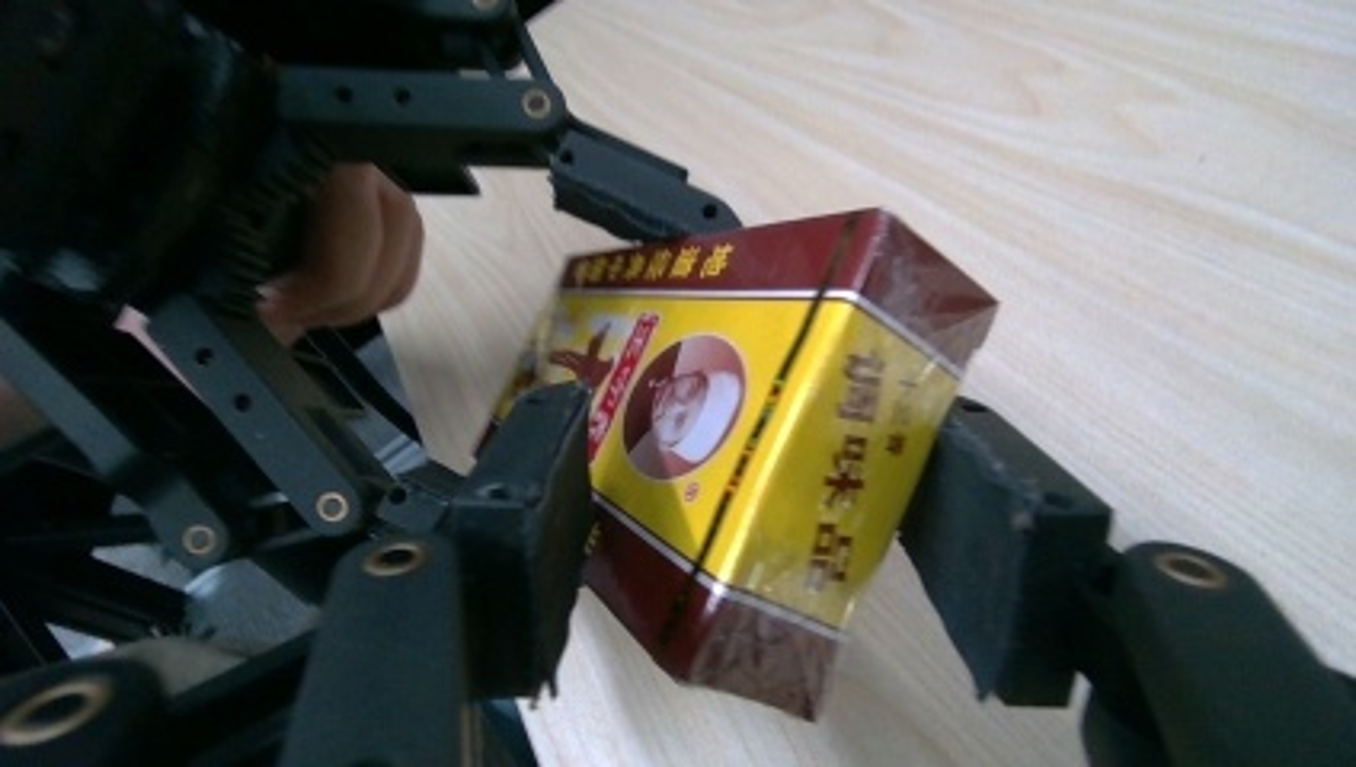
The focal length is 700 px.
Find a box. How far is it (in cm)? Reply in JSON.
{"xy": [769, 343], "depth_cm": 9.5}
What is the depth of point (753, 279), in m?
0.103
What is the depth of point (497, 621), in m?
0.071
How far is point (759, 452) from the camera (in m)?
0.088
